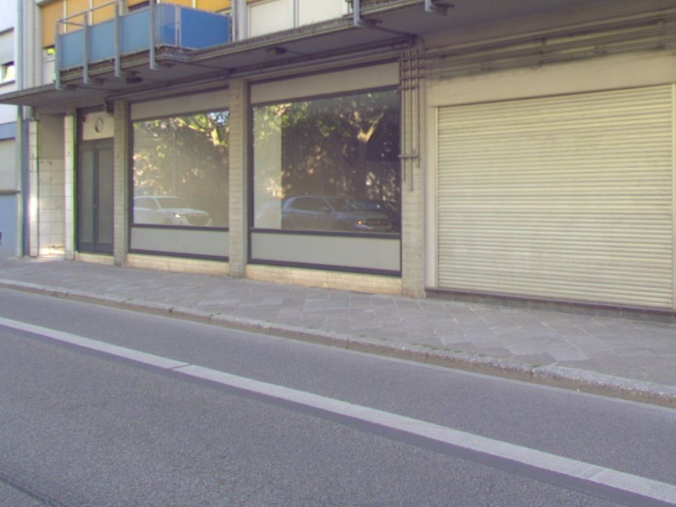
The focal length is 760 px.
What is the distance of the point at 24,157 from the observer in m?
19.3

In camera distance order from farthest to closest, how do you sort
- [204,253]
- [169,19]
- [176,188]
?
1. [176,188]
2. [204,253]
3. [169,19]

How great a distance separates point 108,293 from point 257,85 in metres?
4.11

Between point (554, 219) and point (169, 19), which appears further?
point (169, 19)

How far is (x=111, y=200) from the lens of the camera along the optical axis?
1658 cm

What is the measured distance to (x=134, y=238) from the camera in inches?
625

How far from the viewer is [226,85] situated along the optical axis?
13464mm

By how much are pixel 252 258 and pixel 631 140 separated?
698 cm

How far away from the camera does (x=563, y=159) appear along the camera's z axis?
889cm

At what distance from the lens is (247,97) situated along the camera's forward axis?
42.9 ft

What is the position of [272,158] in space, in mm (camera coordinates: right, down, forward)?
(-1147, -1652, 13515)

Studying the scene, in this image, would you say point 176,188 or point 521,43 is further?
point 176,188

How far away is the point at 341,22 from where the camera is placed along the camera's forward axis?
10.0 meters

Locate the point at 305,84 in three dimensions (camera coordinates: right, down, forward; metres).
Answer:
(-0.52, -2.63, 12.04)

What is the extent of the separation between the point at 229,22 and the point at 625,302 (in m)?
8.28

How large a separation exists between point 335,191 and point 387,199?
2103 mm

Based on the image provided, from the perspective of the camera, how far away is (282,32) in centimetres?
1245

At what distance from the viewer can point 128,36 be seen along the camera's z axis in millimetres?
12884

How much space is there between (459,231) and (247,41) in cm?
435

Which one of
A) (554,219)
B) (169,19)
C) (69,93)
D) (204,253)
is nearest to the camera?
(554,219)

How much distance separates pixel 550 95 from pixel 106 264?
11.0 metres

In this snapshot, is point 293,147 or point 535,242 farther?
point 293,147

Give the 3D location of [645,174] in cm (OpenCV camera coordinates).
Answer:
(342, -85, 819)
